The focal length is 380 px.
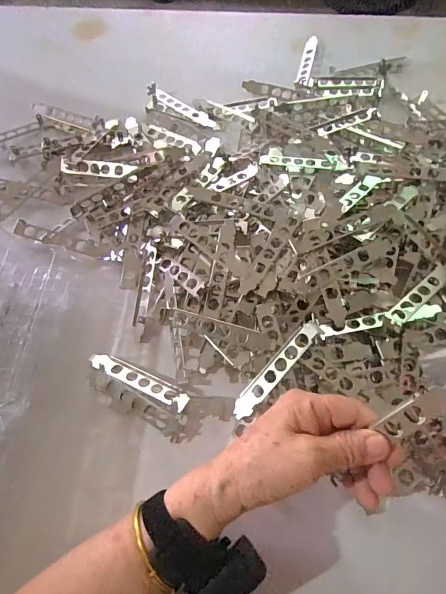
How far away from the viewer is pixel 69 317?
42.6 centimetres

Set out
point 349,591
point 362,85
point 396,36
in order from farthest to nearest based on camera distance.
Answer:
point 396,36 > point 362,85 > point 349,591

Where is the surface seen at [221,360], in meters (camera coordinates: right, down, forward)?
(-0.001, 0.066, 0.398)

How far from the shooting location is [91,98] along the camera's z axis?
603mm

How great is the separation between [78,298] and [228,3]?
8.126 feet

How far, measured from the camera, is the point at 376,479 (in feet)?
0.945

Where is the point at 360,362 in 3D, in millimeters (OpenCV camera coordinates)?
(138, 65, 383)

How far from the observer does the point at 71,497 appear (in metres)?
0.359

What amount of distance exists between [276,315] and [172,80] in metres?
0.448

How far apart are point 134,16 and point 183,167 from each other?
1.339 feet

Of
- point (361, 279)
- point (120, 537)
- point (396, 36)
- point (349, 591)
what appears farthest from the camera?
point (396, 36)

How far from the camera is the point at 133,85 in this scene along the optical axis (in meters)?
0.607

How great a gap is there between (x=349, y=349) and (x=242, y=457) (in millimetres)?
170

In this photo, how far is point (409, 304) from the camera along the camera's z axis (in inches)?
15.08

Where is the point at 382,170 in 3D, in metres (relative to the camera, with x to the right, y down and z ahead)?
(0.195, -0.155, 0.469)

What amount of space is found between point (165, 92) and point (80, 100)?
137 millimetres

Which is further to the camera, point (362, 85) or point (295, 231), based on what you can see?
point (362, 85)

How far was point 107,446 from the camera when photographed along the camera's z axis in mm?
375

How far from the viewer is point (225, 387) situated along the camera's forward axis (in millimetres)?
392

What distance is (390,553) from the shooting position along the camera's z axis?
33.3 cm

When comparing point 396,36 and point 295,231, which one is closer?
point 295,231

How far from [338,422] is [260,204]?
0.877 feet

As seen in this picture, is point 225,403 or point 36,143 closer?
point 225,403
